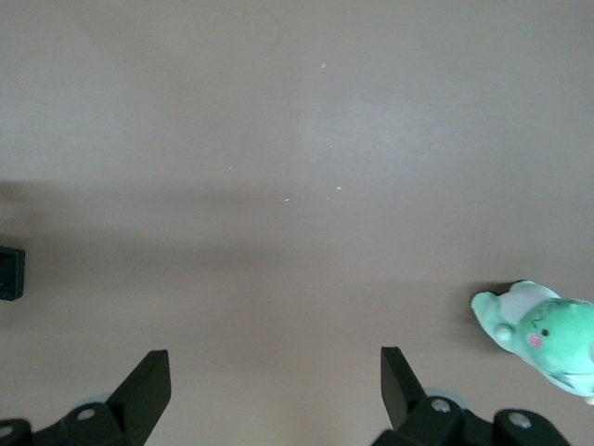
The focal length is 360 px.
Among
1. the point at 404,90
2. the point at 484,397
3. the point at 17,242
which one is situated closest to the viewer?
the point at 404,90

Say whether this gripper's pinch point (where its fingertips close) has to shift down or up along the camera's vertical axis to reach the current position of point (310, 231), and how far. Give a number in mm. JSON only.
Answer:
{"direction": "up", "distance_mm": 48}

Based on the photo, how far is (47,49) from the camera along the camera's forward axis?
0.518 m

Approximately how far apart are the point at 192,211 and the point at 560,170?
1.862ft

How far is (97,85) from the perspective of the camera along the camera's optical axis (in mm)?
527

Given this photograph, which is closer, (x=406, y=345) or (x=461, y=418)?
(x=461, y=418)

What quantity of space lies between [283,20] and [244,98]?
120 mm

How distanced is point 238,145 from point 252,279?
211 millimetres

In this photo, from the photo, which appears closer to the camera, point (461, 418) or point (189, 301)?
point (461, 418)

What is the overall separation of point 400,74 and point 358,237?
0.814 feet

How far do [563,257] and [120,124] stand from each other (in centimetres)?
72.1

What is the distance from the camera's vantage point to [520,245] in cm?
56.3

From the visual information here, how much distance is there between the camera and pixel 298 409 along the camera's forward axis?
62.1 centimetres

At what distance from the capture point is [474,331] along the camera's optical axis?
59.0cm

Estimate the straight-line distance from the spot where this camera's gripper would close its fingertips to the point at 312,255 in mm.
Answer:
409

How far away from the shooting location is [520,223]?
0.557m

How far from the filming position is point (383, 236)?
0.565 m

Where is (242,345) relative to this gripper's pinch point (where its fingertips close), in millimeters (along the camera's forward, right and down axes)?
(436, -84, 142)

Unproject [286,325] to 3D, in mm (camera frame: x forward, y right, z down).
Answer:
(593, -21, 167)

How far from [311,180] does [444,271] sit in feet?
0.845

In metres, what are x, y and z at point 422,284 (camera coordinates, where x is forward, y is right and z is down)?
(0.577, 0.199, 0.097)

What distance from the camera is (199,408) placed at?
0.623 metres

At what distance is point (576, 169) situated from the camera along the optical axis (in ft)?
1.775

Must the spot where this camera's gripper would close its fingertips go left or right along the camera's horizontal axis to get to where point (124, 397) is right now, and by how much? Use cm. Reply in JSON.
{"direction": "left", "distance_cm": 4.5}

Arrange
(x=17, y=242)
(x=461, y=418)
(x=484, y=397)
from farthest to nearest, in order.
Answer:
(x=484, y=397) → (x=17, y=242) → (x=461, y=418)

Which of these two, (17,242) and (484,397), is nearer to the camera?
(17,242)

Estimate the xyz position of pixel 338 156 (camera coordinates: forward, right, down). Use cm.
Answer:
(54.3, 5.9, -10.2)
